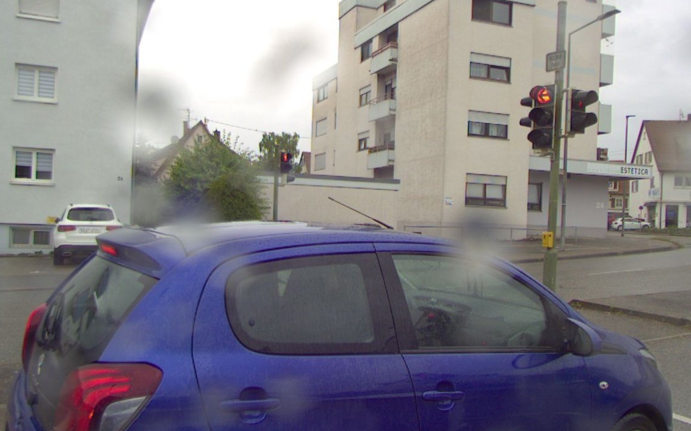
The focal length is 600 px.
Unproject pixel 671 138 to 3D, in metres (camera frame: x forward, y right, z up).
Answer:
(73.47, 37.71, 8.65)

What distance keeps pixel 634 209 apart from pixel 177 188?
239 feet

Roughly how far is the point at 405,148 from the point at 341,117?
924cm

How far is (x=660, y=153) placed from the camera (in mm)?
72078

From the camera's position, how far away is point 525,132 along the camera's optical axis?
8.05 meters

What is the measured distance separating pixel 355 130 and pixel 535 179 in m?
11.3

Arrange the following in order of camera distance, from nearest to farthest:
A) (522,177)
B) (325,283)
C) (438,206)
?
(325,283)
(438,206)
(522,177)

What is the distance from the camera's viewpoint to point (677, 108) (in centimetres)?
7609

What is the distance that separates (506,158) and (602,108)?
8891 mm

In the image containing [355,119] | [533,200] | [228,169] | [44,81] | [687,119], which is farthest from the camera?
[687,119]

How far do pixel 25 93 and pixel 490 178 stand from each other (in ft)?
70.9

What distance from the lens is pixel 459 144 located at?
30.2 meters

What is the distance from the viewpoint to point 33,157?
19193 mm

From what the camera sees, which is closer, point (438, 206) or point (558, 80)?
point (558, 80)

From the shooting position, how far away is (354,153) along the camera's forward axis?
3871cm

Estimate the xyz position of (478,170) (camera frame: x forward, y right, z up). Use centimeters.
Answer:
(3068, 659, 216)

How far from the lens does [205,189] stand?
16.6m

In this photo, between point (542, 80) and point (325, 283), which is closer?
point (325, 283)

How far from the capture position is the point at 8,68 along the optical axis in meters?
18.6

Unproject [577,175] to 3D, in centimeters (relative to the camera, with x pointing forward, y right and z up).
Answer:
(3555, 1317, 216)

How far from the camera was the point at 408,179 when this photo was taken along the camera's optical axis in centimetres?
3253

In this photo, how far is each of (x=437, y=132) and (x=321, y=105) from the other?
2112 cm

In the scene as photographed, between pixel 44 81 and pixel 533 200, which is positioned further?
pixel 533 200
